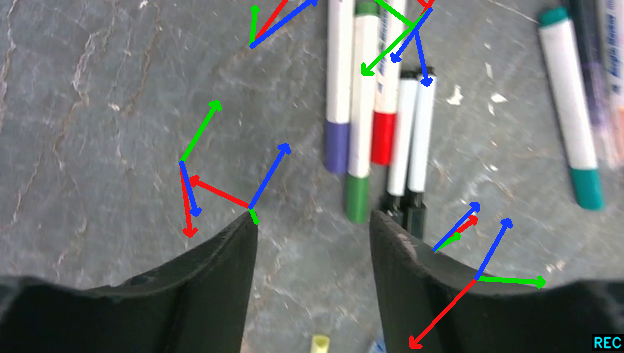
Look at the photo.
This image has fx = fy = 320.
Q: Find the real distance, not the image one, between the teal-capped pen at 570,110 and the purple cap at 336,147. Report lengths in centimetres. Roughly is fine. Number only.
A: 13
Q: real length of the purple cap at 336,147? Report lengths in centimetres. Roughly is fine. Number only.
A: 3
